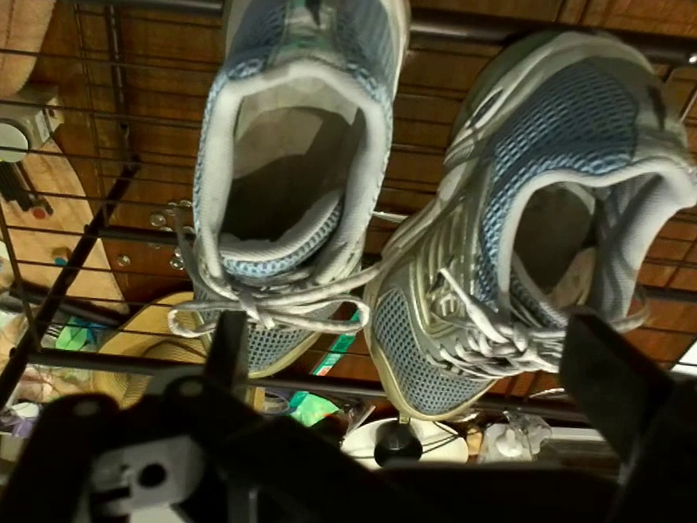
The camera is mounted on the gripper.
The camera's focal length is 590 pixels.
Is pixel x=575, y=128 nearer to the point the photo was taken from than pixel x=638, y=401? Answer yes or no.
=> No
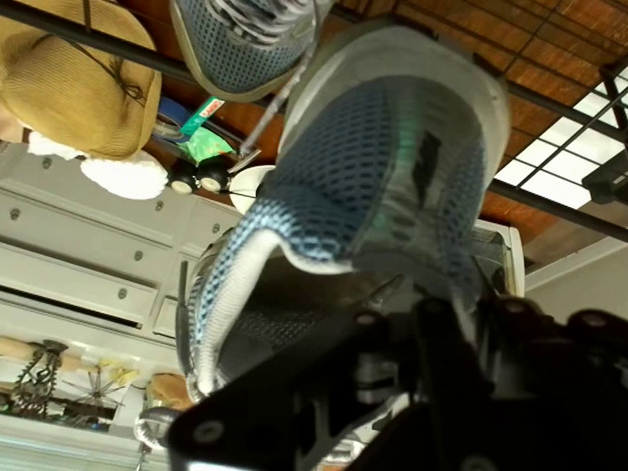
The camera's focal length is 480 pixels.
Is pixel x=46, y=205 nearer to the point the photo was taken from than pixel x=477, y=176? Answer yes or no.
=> No
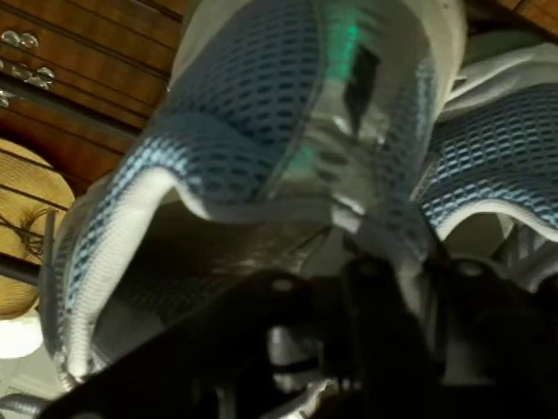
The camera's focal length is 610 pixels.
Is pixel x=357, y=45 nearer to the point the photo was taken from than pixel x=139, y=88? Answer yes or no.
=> Yes
